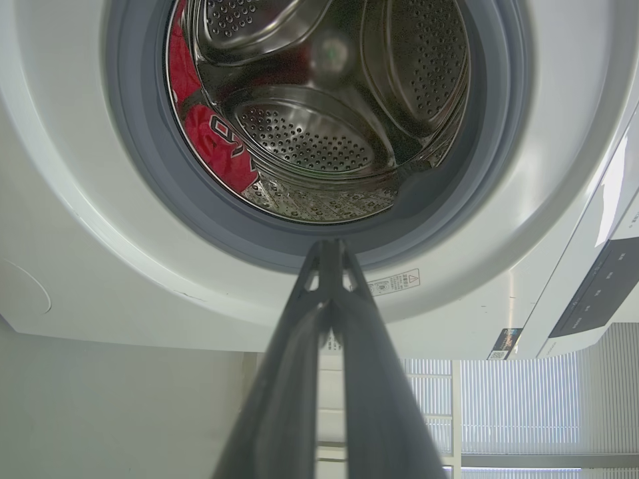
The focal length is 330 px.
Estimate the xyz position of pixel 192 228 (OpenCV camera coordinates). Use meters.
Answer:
(-0.135, -0.012, 0.352)

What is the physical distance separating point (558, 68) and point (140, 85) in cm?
33.6

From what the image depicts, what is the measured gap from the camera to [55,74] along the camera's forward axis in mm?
269

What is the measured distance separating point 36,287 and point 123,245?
153mm

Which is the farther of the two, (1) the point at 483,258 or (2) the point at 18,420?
(2) the point at 18,420

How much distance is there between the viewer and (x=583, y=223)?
29.2cm

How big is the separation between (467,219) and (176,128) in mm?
326

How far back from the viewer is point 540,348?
0.404 metres

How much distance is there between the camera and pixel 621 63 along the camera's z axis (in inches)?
8.39

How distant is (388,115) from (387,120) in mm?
12

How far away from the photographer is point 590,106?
240 millimetres

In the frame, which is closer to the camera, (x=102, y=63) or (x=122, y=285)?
(x=102, y=63)

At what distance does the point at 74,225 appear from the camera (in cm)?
33.9

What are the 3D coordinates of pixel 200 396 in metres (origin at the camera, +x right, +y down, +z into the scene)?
(-0.417, 0.550, 1.173)

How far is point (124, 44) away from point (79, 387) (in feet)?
2.218

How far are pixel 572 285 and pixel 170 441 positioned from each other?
1.113 metres

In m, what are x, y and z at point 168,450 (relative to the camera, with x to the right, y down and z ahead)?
(-0.442, 0.620, 0.976)

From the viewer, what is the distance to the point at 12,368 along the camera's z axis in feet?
1.694

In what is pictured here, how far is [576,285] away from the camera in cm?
33.9

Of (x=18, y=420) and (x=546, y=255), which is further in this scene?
(x=18, y=420)

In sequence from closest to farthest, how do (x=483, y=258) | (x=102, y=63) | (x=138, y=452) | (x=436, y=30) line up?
(x=102, y=63) < (x=483, y=258) < (x=436, y=30) < (x=138, y=452)

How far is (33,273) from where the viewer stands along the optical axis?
0.395m

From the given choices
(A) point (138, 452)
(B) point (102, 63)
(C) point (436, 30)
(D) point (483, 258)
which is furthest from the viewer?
(A) point (138, 452)
